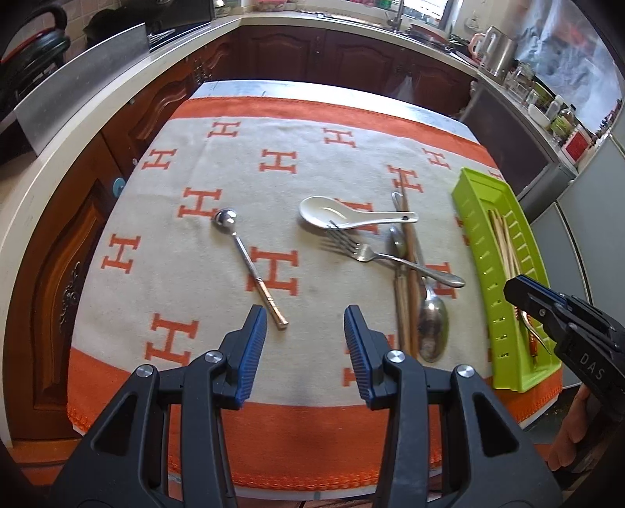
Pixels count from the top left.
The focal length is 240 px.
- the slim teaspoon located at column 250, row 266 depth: 22 centimeters
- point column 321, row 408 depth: 16 centimeters
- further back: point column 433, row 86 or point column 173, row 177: point column 433, row 86
